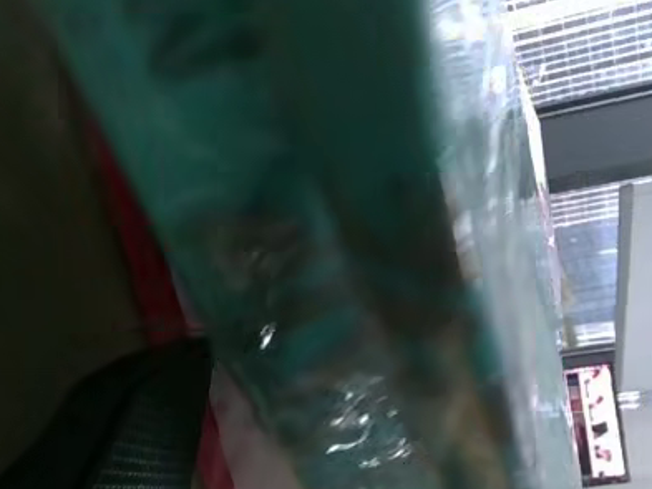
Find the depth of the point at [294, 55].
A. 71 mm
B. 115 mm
A

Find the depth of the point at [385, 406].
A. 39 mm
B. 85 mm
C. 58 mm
B

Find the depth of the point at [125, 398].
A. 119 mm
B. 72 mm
B

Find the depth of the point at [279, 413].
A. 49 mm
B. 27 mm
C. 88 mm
C

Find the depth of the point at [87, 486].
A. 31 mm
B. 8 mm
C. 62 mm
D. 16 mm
C

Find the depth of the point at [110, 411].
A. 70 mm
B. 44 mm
A

